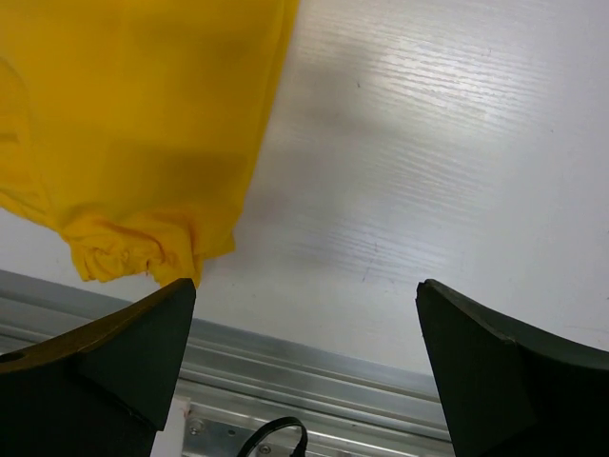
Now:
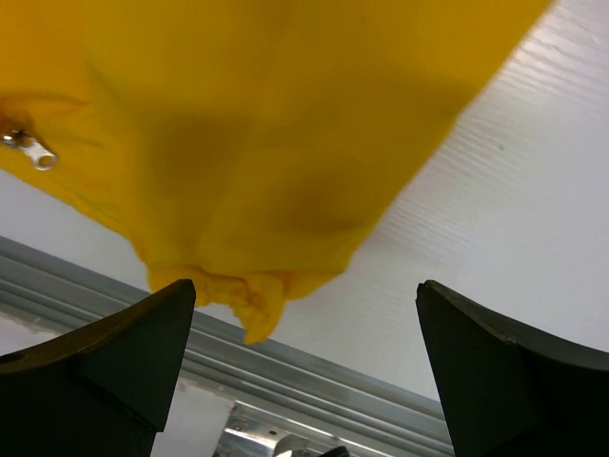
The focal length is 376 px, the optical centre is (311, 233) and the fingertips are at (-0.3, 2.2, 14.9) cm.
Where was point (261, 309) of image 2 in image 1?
[174, 266]
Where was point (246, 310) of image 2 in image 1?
[161, 268]
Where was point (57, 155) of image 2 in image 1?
out of view
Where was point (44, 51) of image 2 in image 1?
out of view
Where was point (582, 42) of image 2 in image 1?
out of view
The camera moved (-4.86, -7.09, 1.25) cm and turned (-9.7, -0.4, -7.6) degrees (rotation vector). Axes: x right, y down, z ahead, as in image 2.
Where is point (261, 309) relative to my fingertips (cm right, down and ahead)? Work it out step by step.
In image 1: (174, 266)
Lens distortion: small
Without the rotation = (174, 266) rotated by (9.7, 0.4, 7.6) degrees = (178, 184)
Shift in y = 184 − 309 = -125 px
Pixels from centre = 184 − 233 = -49 px
Depth = (focal length × move down − pixels from centre × move ahead) / shift = (376 × (-7.09) − (-49) × 1.25) / (-125) = (-2665.84 − (-61.25)) / (-125) = -2604.59 / (-125) = 20.8 cm
Right of the camera = (x − centre x) × depth / focal length = (261 − 311) × 20.8 / 376 = -2.8 cm
Down from the camera = (y − centre y) × depth / focal length = (309 − 233) × 20.8 / 376 = 4.2 cm
From the fingertips = (right, down, depth) − fingertips = (-2.8, 4.2, 20.8) − (-0.3, 2.2, 14.9) = (-2.5, 2.0, 5.9) cm
Between the fingers? no
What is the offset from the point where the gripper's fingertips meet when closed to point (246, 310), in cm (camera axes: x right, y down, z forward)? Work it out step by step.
In image 1: (161, 268)
Lens distortion: small
Without the rotation = (161, 268) rotated by (9.7, 0.4, 7.6) degrees = (164, 184)
Shift in y = 184 − 310 = -126 px
Pixels from centre = 184 − 233 = -49 px
Depth = (focal length × move down − pixels from centre × move ahead) / shift = (376 × (-7.09) − (-49) × 1.25) / (-126) = (-2665.84 − (-61.25)) / (-126) = -2604.59 / (-126) = 20.7 cm
Right of the camera = (x − centre x) × depth / focal length = (246 − 311) × 20.7 / 376 = -3.6 cm
Down from the camera = (y − centre y) × depth / focal length = (310 − 233) × 20.7 / 376 = 4.2 cm
From the fingertips = (right, down, depth) − fingertips = (-3.6, 4.2, 20.7) − (-0.3, 2.2, 14.9) = (-3.3, 2.0, 5.8) cm
Between the fingers? no
